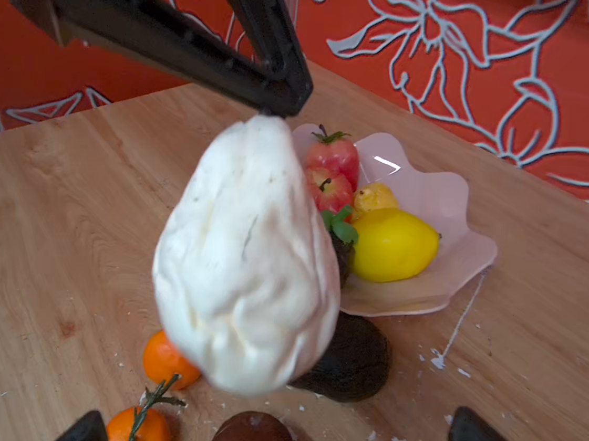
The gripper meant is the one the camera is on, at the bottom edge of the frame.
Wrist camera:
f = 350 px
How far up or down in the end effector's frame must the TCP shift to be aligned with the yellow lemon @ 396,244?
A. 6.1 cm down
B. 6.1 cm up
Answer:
A
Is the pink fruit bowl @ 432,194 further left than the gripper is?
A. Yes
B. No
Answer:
B
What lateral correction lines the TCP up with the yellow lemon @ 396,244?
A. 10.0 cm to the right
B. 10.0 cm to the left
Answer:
A
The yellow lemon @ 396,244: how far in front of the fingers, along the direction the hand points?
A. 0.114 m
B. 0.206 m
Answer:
B
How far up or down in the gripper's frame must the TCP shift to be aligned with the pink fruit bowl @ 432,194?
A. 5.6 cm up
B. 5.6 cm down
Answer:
B
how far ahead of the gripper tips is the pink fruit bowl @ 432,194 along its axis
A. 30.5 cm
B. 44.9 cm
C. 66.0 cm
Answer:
A
